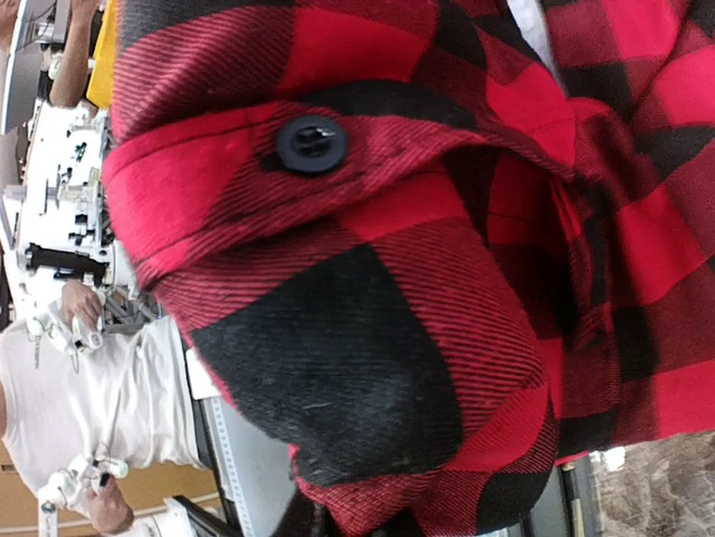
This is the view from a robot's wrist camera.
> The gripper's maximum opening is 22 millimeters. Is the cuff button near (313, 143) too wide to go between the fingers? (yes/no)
No
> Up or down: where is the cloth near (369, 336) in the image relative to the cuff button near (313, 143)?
down
